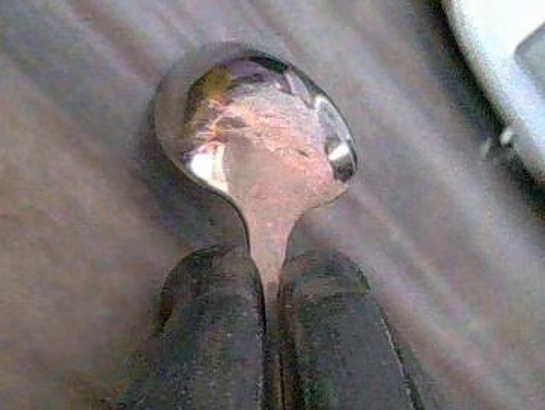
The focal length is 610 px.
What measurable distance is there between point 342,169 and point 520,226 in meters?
0.121

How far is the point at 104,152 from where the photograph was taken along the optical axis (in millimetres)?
101

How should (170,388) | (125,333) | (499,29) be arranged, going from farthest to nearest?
(499,29) > (125,333) > (170,388)

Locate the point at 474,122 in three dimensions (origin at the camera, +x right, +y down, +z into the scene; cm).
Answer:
(6.9, -2.8, 22.3)

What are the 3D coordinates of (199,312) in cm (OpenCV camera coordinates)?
(-0.9, 1.3, 7.1)

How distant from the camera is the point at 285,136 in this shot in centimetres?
10.7

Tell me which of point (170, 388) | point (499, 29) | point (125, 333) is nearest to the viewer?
point (170, 388)

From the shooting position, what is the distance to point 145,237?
101 mm

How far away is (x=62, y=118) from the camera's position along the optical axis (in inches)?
3.83

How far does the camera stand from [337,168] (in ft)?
0.369

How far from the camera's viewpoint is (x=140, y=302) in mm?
97

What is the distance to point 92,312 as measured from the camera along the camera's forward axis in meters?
0.090

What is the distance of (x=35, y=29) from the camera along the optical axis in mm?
98

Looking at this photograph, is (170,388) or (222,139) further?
(222,139)

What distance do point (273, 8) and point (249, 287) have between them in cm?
9.3

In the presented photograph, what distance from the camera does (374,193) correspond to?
16.1 cm

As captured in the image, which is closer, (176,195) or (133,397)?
(133,397)

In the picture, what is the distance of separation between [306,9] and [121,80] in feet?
0.237

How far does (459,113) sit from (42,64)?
0.155 metres

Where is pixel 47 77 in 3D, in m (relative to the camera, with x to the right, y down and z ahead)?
(-0.037, -0.021, 0.097)

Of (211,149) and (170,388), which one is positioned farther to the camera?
(211,149)

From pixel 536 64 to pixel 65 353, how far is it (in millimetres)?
231
